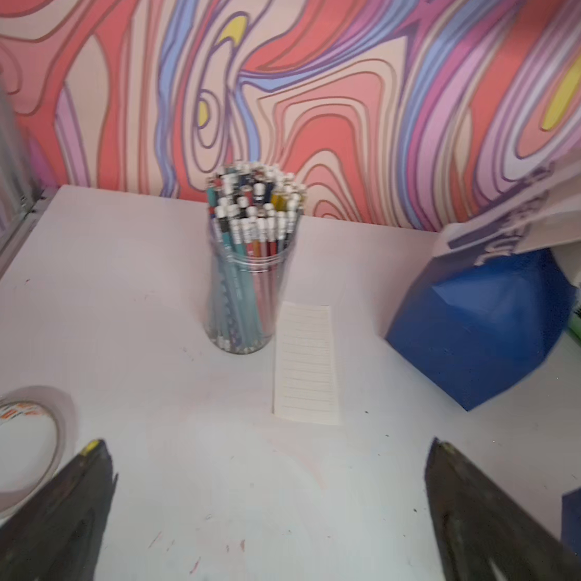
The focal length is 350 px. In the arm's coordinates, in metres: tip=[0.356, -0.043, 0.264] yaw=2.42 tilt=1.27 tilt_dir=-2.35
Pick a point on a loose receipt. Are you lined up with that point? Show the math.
Loose receipt: at (304, 363)
Where the gripper would land if it went straight down: (209, 580)
Gap right in the picture ≈ 0.089 m
Gap up in the picture ≈ 0.178 m
Picture right, in the arm's axes = (cos(yaw), sin(yaw)) = (cos(2.42), sin(2.42)) = (-0.751, 0.661)
Picture up, in the arm's axes = (-sin(yaw), cos(yaw)) = (-0.661, -0.751)
Move = gap right · picture right + gap up · picture up = 0.089 · (-0.751, 0.661) + 0.178 · (-0.661, -0.751) = (-0.184, -0.075) m
Target = tip + move = (0.356, -0.043) + (-0.184, -0.075) = (0.172, -0.118) m
Distance to move = √((-0.184)² + (-0.075)²) = 0.199 m
Lined up (within 0.02 m)? 0.199 ≥ 0.02, so no
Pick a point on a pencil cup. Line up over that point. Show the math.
Pencil cup: at (250, 268)
Where the gripper would land if it went straight down: (209, 580)
Gap right in the picture ≈ 0.007 m
Gap up in the picture ≈ 0.175 m
Picture right, in the arm's axes = (cos(yaw), sin(yaw)) = (cos(2.42), sin(2.42)) = (-0.751, 0.661)
Picture up, in the arm's axes = (-sin(yaw), cos(yaw)) = (-0.661, -0.751)
Move = gap right · picture right + gap up · picture up = 0.007 · (-0.751, 0.661) + 0.175 · (-0.661, -0.751) = (-0.121, -0.127) m
Target = tip + move = (0.356, -0.043) + (-0.121, -0.127) = (0.235, -0.170) m
Distance to move = √((-0.121)² + (-0.127)²) = 0.175 m
Lined up to begin with (within 0.02 m)? 0.175 ≥ 0.02, so no
